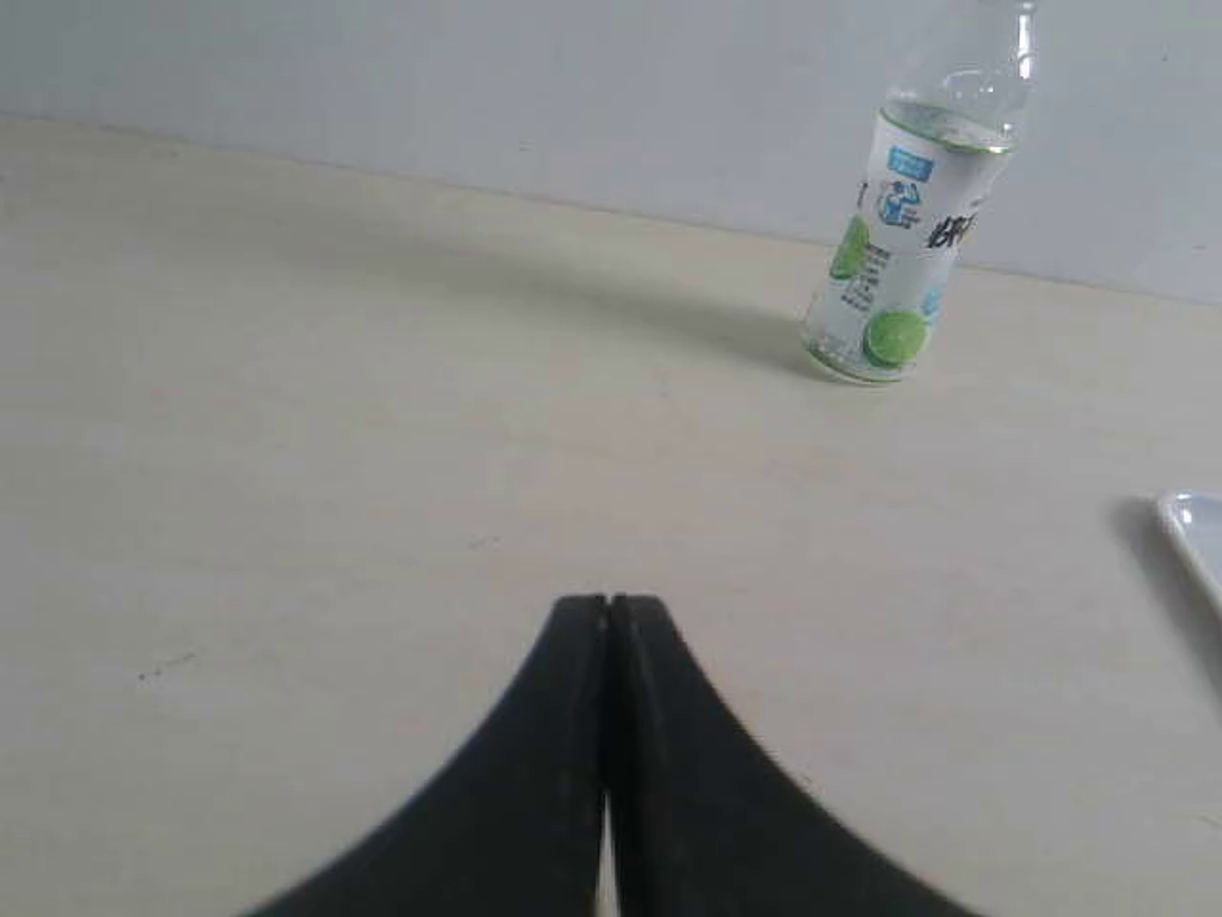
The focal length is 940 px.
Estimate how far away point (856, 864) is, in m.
0.07
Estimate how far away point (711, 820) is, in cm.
7.1
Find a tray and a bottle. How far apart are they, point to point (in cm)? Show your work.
Tray: at (1198, 537), depth ~ 46.2 cm
Bottle: at (907, 237), depth ~ 48.5 cm
Difference across the image ~ 20.1 cm
Depth difference = 48.5 - 46.2 = 2.3 cm
Straight-line distance = sqrt(difference across the image**2 + depth difference**2) = sqrt(20.1**2 + 2.3**2) = 20.2 cm
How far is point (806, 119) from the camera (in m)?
0.64
